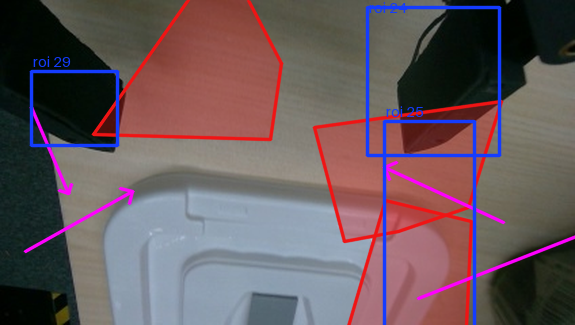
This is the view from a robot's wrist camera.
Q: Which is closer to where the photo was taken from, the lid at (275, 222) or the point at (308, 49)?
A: point at (308, 49)
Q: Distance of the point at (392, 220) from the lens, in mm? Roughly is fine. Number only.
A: 132
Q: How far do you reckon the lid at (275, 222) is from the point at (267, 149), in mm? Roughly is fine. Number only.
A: 33
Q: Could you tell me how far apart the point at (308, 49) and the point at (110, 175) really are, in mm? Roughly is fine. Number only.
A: 102
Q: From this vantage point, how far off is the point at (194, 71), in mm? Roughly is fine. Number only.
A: 111
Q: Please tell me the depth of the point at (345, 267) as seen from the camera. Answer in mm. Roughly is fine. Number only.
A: 149
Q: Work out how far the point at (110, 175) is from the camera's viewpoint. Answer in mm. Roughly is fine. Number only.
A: 131
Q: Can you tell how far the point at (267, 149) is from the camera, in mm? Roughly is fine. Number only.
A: 127
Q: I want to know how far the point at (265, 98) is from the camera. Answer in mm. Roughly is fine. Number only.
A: 116
